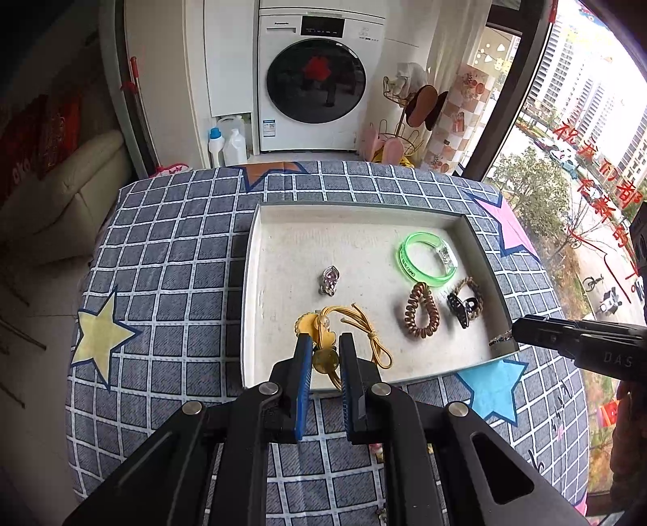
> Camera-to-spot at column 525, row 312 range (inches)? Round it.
11
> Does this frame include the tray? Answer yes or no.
Yes
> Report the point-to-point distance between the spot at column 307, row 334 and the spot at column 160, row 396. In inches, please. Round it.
8
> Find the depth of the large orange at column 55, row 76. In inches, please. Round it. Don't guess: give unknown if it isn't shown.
unknown
